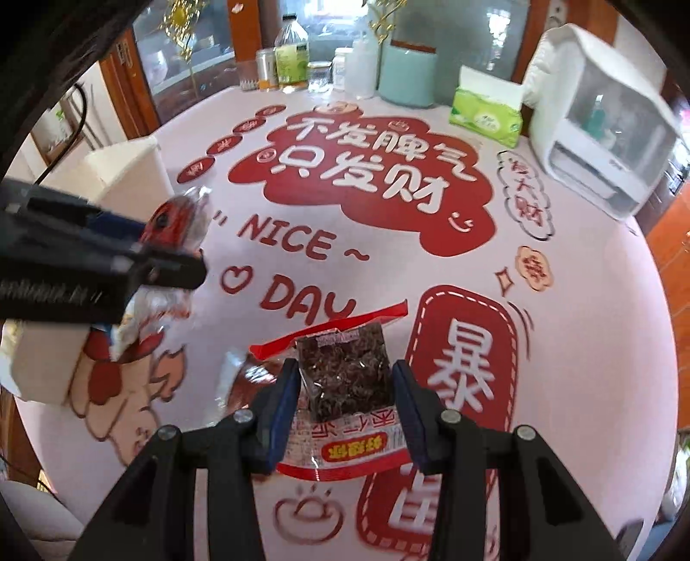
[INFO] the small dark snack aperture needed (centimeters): 3.6
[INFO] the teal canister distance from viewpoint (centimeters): 34.0
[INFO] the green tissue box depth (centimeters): 33.0
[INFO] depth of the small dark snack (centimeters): 10.6
